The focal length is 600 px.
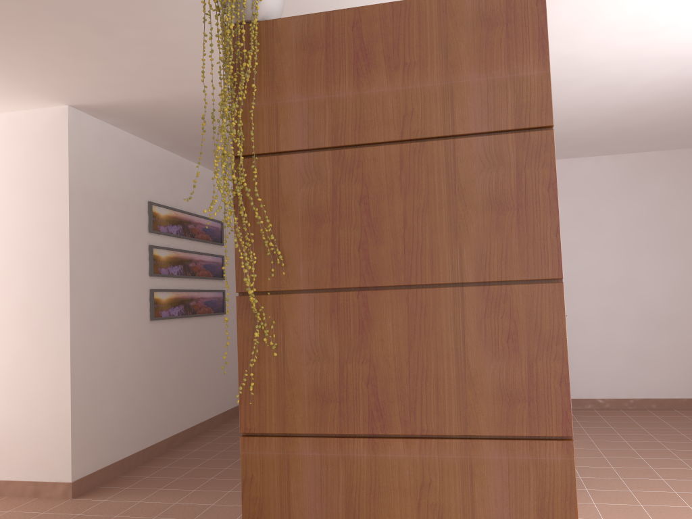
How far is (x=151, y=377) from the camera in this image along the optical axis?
4689mm

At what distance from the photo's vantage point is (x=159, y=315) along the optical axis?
484cm

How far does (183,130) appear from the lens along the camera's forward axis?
455 cm

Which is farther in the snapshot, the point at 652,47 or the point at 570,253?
the point at 570,253

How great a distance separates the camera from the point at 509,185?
5.18 feet

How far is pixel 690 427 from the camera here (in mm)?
4953

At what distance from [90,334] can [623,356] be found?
4.81 meters

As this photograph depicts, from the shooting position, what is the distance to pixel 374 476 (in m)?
1.62

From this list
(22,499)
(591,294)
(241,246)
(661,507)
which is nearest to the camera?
(241,246)

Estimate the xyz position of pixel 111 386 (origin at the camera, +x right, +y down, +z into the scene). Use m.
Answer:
(-1.64, 0.89, 4.19)

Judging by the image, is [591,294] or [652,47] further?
[591,294]

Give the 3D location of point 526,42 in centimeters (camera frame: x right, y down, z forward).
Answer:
(48, -58, 159)

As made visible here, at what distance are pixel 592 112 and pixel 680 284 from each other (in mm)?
2299

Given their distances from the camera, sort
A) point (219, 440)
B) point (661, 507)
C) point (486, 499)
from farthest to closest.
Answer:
1. point (219, 440)
2. point (661, 507)
3. point (486, 499)

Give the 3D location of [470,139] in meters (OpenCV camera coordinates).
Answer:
(0.33, -0.32, 1.61)

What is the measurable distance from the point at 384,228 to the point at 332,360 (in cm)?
39

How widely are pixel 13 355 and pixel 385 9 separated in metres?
3.42

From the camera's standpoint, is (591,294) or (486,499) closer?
(486,499)

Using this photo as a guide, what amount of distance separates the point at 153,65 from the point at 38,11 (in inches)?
27.9

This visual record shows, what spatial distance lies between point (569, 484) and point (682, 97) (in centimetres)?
369

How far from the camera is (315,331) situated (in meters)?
1.67

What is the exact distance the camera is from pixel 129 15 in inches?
107

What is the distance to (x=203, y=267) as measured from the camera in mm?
5657
